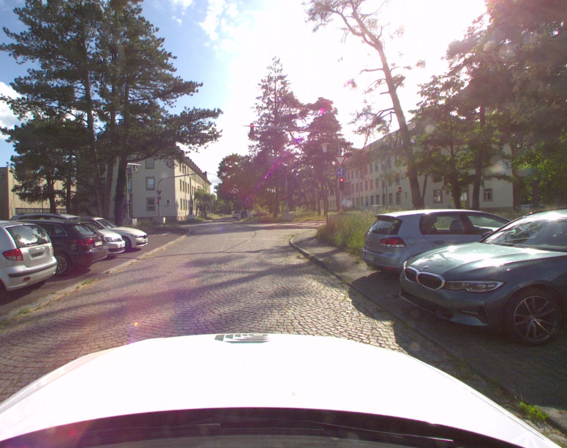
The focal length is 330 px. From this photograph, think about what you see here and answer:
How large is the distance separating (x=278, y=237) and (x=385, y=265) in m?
12.4

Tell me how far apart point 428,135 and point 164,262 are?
31.7 m

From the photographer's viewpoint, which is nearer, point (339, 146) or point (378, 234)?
point (378, 234)

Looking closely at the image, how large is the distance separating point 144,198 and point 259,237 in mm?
39856

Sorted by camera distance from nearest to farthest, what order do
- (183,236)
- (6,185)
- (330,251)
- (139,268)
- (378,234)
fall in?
1. (378,234)
2. (139,268)
3. (330,251)
4. (183,236)
5. (6,185)

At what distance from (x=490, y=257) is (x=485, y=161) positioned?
32.6 meters

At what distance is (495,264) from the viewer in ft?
14.2

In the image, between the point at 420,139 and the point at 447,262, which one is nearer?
the point at 447,262

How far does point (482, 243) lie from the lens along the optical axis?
532 cm

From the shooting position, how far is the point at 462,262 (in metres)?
4.56

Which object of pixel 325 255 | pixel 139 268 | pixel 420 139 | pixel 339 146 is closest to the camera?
pixel 139 268

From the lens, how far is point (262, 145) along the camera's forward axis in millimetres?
50931

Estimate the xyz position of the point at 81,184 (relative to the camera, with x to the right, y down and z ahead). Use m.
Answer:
(-29.44, -5.67, 43.47)

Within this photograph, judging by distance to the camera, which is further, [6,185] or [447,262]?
[6,185]

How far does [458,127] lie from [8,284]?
32365 millimetres

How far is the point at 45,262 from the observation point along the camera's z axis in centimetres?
607

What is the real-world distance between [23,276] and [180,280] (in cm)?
299

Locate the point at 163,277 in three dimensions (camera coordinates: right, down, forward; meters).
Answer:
(-2.89, 1.28, 7.52)

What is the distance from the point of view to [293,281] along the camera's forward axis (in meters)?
7.17

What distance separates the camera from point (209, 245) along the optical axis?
14438 mm

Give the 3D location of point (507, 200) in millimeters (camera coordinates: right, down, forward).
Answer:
(36521, -4031, 60133)

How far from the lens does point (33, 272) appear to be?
560 cm

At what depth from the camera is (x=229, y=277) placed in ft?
24.5
